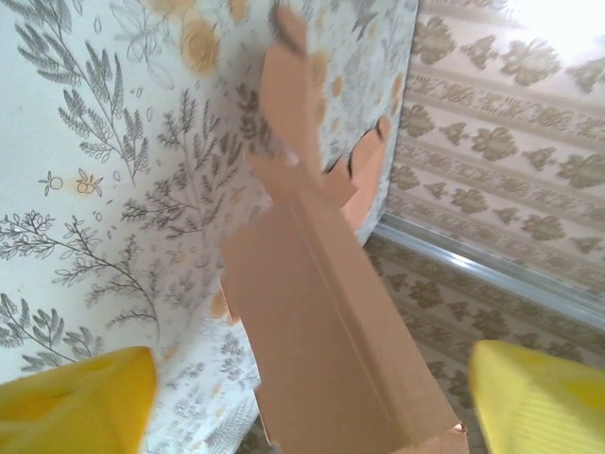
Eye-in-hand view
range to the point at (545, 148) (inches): 22.0
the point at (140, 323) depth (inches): 10.1
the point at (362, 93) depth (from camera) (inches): 17.5
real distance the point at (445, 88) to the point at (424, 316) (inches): 17.1
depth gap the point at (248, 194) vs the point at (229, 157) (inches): 1.6
